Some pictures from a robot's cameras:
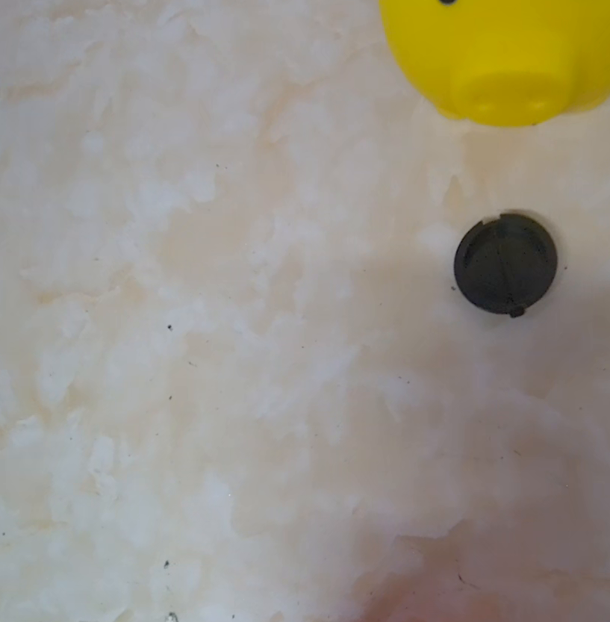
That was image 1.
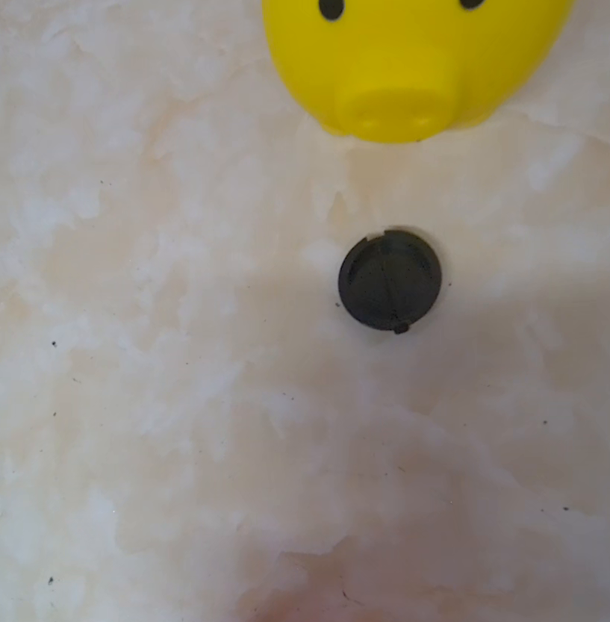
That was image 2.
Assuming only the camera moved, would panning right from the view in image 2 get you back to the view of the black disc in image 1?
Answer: No
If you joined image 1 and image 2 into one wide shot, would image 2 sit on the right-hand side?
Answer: Yes
